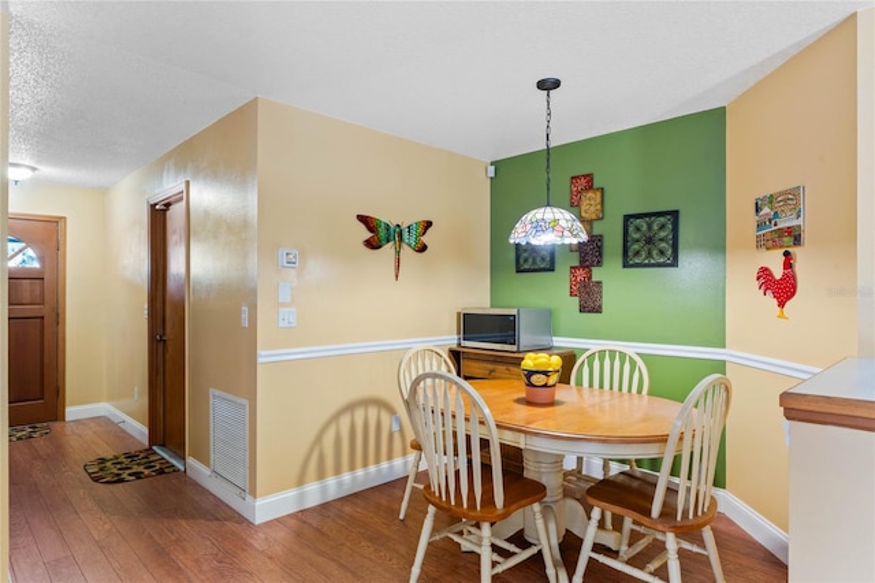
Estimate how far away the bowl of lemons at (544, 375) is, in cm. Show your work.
Edge pixels: (541, 352), (541, 404)
True span ≈ 23.8 cm
Span in pixels = 404 - 352 = 52 px
Focal length ≈ 490 px
Depth = focal length * true span / span in pixels = 490 * 23.8 / 52 = 224.3 cm
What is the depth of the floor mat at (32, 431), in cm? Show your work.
Edge pixels: (8, 434), (51, 429)
True span ≈ 38.5 cm
Span in pixels = sqrt((51 - 8)^2 + (434 - 429)^2) = 43 px
Depth = focal length * true span / span in pixels = 490 * 38.5 / 43 = 438.7 cm
